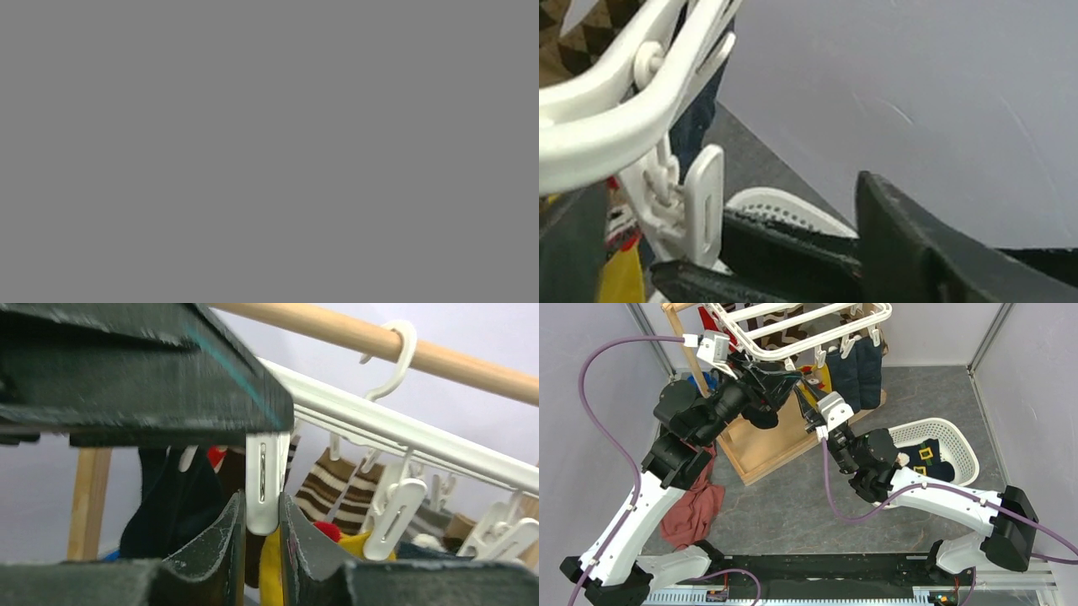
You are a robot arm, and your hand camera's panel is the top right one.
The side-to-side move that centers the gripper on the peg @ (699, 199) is 0.008 m to the left.
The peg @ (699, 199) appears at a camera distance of 0.153 m.
